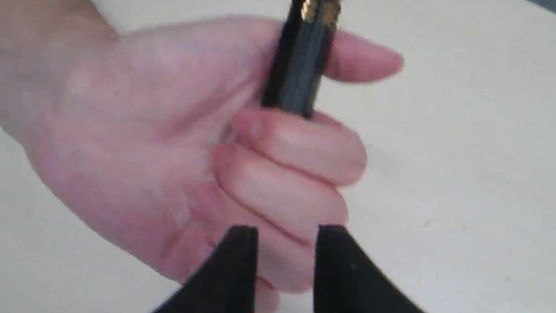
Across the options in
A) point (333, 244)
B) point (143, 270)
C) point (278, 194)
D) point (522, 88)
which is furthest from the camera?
point (522, 88)

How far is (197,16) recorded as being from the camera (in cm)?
33.5

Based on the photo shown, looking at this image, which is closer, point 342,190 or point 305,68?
point 305,68

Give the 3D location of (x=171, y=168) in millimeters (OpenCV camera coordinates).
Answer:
(-38, 4, 174)

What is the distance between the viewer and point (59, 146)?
0.176 metres

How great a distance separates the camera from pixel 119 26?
1.082 feet

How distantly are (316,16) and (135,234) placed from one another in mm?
99

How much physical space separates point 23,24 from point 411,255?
0.241 m

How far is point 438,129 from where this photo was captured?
12.82 inches

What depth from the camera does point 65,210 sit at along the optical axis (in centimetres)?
29.7

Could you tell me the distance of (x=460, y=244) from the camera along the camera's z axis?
12.10 inches

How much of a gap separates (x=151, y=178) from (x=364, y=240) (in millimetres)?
169

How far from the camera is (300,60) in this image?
0.166 metres

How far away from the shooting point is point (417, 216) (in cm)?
31.0

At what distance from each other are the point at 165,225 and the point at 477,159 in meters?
0.227

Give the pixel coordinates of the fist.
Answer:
(173, 133)

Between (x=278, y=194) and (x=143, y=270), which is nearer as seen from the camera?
(x=278, y=194)

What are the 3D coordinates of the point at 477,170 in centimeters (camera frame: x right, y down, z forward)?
(13.0, 0.9, 32.0)
